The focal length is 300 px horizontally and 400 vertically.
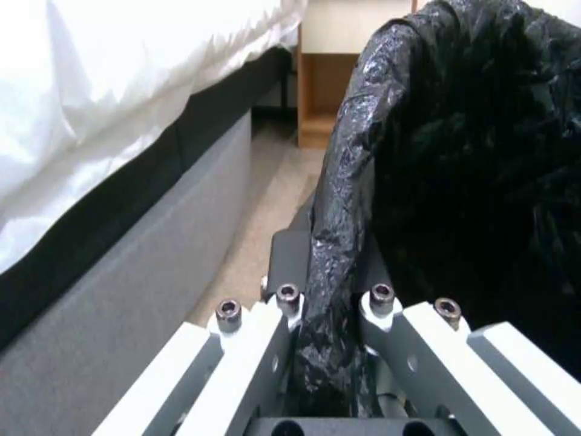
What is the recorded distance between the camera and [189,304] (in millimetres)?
569

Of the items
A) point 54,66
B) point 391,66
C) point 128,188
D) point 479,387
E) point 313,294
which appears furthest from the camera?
point 128,188

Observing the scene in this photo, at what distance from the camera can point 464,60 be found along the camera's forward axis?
162mm

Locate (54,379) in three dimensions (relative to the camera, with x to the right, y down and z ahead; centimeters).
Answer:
(-26.5, 13.3, 32.8)

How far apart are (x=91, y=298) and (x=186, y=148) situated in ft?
0.846

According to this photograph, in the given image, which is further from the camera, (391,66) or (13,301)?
(13,301)

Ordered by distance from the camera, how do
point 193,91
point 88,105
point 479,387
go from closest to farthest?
point 479,387, point 88,105, point 193,91

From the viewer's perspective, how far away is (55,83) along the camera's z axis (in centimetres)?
23.6

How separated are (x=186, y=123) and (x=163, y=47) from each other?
0.593 ft

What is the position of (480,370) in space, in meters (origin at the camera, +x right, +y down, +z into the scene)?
(0.044, 0.026, 0.069)

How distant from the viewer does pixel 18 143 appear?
21.4 centimetres

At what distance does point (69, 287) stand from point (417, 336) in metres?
0.386

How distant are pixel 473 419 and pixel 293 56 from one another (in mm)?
1363

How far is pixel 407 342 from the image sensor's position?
8.6 cm

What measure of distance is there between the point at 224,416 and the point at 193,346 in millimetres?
24

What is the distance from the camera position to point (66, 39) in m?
0.241

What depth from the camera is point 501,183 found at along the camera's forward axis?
19.7 centimetres

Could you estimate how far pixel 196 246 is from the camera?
56.9 centimetres

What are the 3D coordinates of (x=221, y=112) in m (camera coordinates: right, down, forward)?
(-0.163, -0.185, 0.678)

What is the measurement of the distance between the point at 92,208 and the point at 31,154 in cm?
12.5

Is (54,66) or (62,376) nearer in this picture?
(54,66)

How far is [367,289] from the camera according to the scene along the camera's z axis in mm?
103

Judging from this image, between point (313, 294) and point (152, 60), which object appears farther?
point (152, 60)
